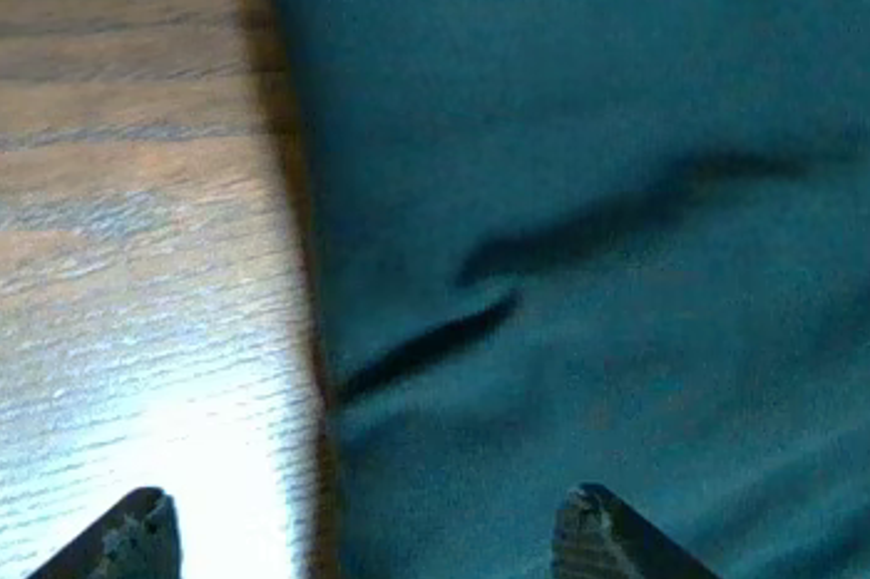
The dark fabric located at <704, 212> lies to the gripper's right.
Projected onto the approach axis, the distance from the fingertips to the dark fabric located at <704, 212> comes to 14cm.
